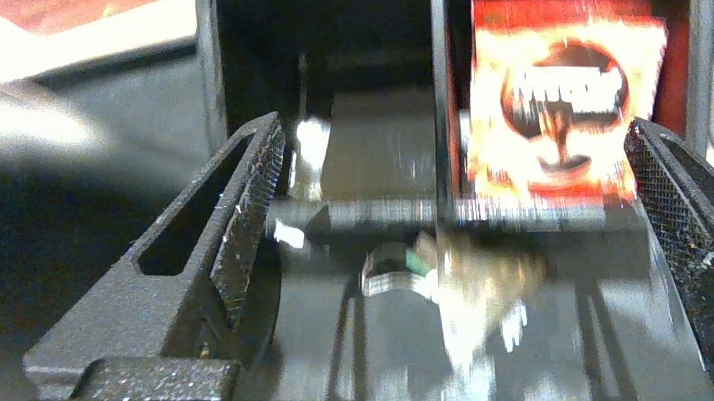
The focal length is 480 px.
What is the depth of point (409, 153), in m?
0.221
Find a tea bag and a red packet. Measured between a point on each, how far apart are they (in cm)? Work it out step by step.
Tea bag: at (485, 284), depth ≈ 20.0 cm
Red packet: at (565, 98), depth ≈ 17.4 cm
Difference in the image plane ≈ 7.9 cm
Depth difference = 20.0 - 17.4 = 2.6 cm
Total distance = √(difference in the image plane² + depth difference²) = √(7.9² + 2.6²) = 8.3 cm
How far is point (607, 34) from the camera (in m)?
0.162
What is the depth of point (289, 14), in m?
0.171
